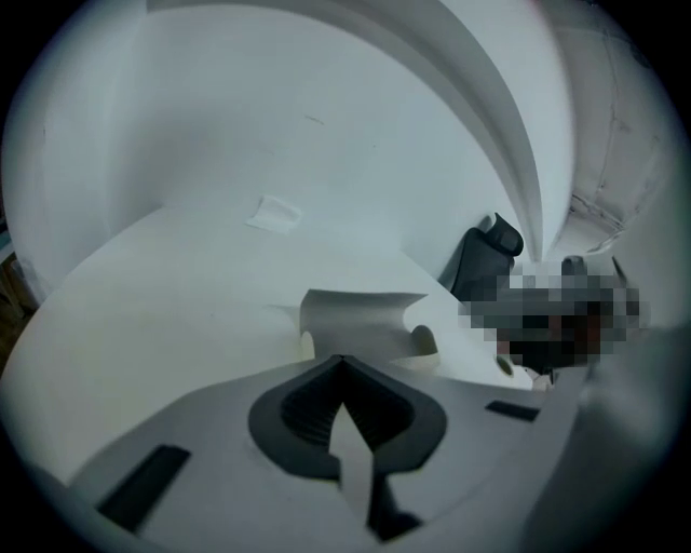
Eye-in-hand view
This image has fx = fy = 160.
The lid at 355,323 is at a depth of 19.2 centimetres.
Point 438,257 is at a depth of 78.8 centimetres.
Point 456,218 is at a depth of 66.8 centimetres.
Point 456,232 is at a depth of 72.8 centimetres.
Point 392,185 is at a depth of 47.3 centimetres.
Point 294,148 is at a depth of 32.7 centimetres.
